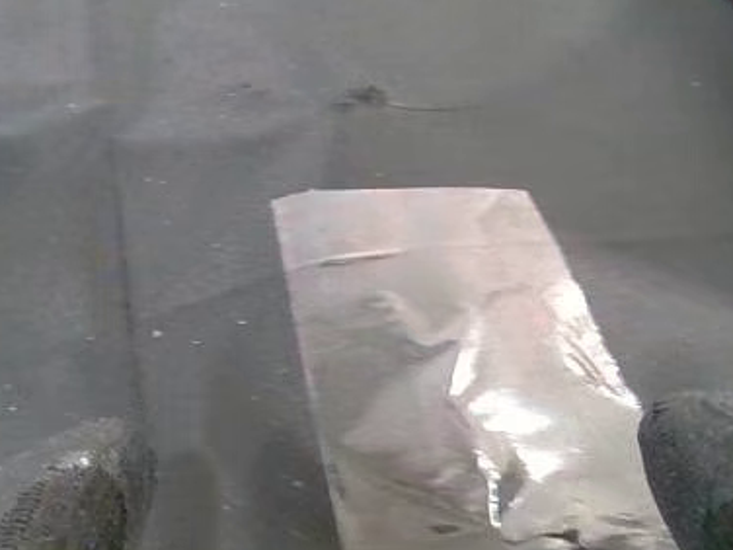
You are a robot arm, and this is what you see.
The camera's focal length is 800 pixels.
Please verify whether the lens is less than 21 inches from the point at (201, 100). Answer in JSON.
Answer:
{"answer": true}
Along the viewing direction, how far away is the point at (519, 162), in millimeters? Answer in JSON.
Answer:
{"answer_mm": 203}
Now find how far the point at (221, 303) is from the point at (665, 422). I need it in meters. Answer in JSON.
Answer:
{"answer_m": 0.097}
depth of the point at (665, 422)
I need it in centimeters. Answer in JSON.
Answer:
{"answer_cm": 9.6}
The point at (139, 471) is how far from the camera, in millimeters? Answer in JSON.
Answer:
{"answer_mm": 95}
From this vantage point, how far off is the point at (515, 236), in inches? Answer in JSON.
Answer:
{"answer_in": 6.9}
